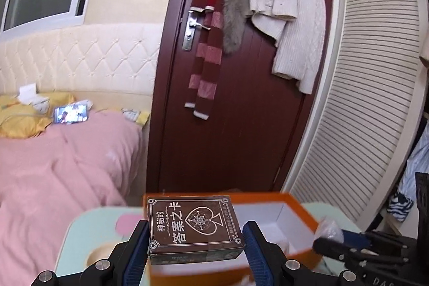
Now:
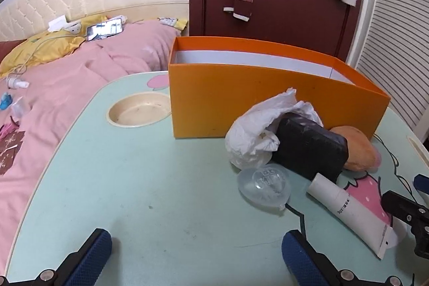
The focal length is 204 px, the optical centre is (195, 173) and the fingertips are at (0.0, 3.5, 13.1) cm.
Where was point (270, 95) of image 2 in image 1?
[228, 283]
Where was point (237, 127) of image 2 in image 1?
out of view
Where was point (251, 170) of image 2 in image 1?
out of view
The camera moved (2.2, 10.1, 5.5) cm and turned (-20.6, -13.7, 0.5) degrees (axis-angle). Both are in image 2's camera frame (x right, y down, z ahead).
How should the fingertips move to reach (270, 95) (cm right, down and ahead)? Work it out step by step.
Same point in image 1: (228, 283)
Lens distortion: too large to triangulate
Depth ≈ 15.0 cm
Right of the camera ≈ 6.2 cm
Down from the camera ≈ -6.4 cm
From the fingertips = (right, down, depth) − fingertips = (6.2, -6.4, 15.0) − (0.0, 3.5, 13.1) = (6.2, -9.9, 1.9) cm
Is that point where the fingertips would close? no
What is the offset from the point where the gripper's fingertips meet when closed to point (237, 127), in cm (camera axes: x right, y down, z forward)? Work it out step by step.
Same point in image 1: out of view, so can't triangulate
Depth ≈ 13.6 cm
Right of the camera ≈ 2.9 cm
Down from the camera ≈ -3.2 cm
From the fingertips = (right, down, depth) − fingertips = (2.9, -3.2, 13.6) − (0.0, 3.5, 13.1) = (2.9, -6.7, 0.5) cm
Is that point where the fingertips would close? no
